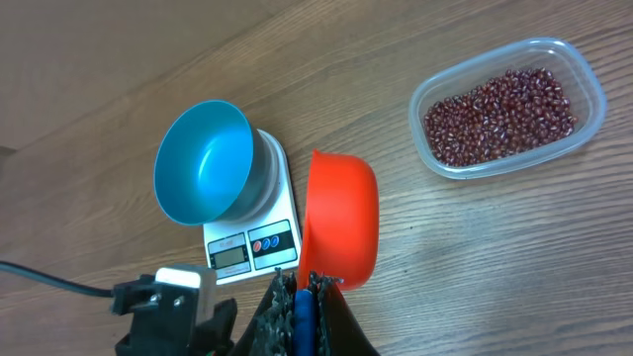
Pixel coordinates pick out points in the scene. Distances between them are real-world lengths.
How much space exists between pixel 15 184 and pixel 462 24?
107.2cm

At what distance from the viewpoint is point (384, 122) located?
1.418 feet

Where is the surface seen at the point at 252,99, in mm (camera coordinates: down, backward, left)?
(-130, -543, 103)

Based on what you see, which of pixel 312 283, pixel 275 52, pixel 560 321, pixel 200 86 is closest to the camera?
pixel 312 283

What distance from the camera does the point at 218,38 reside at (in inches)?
23.73

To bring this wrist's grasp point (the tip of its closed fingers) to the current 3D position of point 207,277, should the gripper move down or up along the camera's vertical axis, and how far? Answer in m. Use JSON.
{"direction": "down", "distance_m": 0.044}

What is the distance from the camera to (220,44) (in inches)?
24.10

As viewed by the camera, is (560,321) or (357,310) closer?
(560,321)

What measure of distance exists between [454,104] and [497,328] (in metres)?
0.241

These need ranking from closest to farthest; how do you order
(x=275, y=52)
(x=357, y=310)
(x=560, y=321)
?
1. (x=560, y=321)
2. (x=357, y=310)
3. (x=275, y=52)

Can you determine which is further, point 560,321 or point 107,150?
point 107,150

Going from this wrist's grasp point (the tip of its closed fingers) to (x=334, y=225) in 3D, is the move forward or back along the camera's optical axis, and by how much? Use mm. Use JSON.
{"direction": "forward", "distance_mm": 21}

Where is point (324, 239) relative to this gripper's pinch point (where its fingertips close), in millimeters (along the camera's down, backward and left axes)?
(-12, -21, -4)

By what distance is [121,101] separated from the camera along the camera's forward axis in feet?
2.325

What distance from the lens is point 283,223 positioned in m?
0.434

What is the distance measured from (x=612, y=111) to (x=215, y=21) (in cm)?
57.7

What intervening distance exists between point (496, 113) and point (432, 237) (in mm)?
151

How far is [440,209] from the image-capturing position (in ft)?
1.230

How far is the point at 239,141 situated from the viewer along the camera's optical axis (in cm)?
47.0

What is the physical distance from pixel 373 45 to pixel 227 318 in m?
0.404

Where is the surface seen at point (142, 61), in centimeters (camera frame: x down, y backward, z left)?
(-22.6, -62.9, 33.7)

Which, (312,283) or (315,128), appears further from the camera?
(315,128)

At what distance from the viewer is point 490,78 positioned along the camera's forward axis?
0.346m

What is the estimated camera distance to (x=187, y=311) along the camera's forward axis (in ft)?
0.759

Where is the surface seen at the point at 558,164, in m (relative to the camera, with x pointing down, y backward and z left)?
(-0.012, -0.336, -0.258)

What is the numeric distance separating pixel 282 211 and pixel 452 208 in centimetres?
21.4

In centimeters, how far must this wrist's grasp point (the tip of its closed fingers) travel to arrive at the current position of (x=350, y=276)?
3.0
